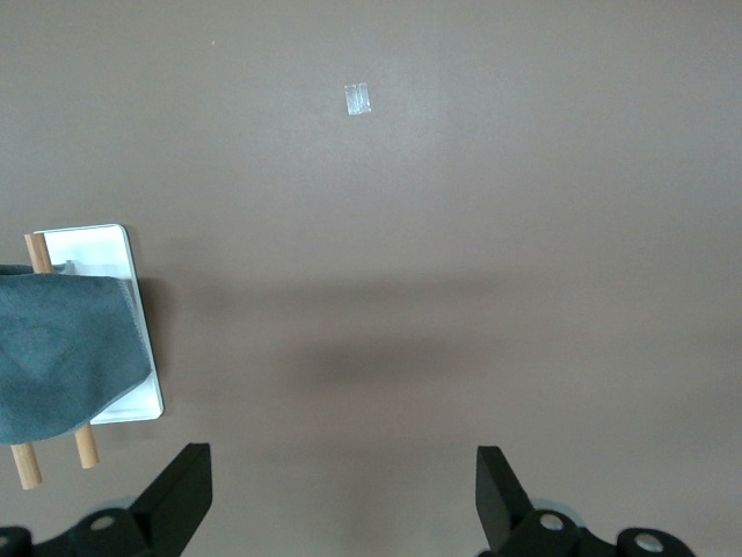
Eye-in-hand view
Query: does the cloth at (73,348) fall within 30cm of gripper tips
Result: no
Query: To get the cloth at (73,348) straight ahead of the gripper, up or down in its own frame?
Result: down
